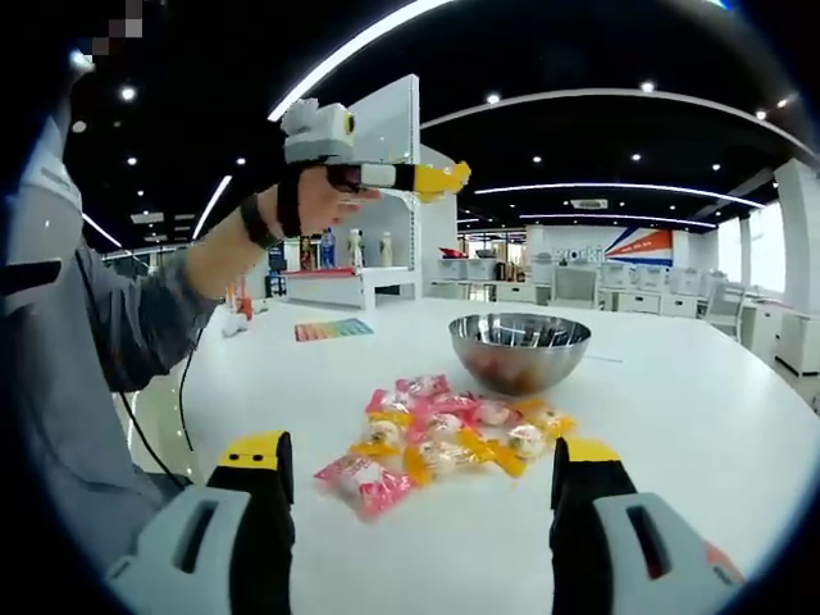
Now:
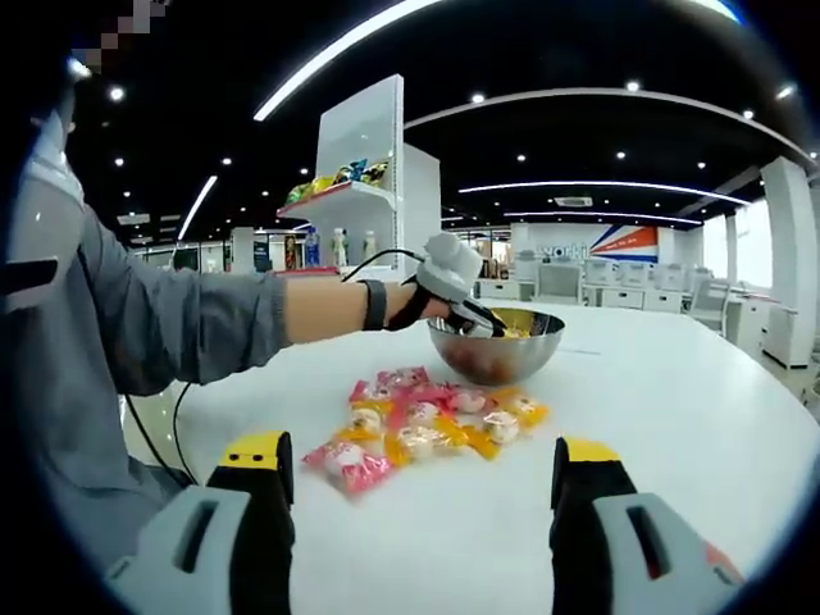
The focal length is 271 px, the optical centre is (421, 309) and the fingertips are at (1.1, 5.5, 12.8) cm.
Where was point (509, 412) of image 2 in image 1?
[535, 426]
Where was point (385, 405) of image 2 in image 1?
[404, 416]
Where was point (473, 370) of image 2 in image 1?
[495, 379]
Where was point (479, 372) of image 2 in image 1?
[502, 381]
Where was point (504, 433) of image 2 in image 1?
[530, 448]
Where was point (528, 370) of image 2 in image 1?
[553, 380]
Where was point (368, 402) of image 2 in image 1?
[387, 414]
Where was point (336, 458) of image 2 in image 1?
[353, 475]
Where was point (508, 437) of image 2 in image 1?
[534, 452]
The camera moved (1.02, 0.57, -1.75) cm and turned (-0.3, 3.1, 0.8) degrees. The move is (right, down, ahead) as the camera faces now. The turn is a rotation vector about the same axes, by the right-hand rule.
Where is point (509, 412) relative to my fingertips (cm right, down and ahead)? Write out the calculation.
Match in image 1: (535, 426)
Lens distortion: too large to triangulate
Estimated depth ≈ 25.9 cm
Right of the camera ≈ 9.2 cm
Down from the camera ≈ 10.9 cm
From the fingertips = (right, down, depth) - fingertips = (9.2, 10.9, 25.9) - (1.1, 5.5, 12.8) = (8.1, 5.4, 13.1) cm
Between the fingers? no
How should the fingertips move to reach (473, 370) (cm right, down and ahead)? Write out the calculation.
Match in image 1: (495, 379)
Lens distortion: small
Corrected for the turn = (495, 379) rotated by (0.3, -3.1, -0.8) degrees = (480, 376)
Parallax in x = 480 - 473 = 7 px, too small to triangulate
Estimated depth ≈ 32.8 cm
Right of the camera ≈ 6.4 cm
Down from the camera ≈ 7.7 cm
From the fingertips = (right, down, depth) - fingertips = (6.4, 7.7, 32.8) - (1.1, 5.5, 12.8) = (5.3, 2.2, 20.0) cm
Between the fingers? no
